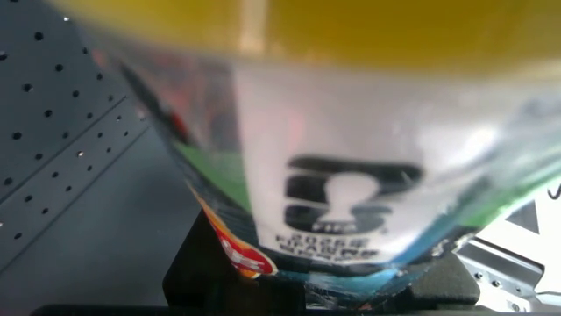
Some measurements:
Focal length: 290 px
[INFO] camera range to the surface at (x=159, y=173): 11.7 inches
[INFO] depth at the surface at (x=156, y=156): 11.9 inches
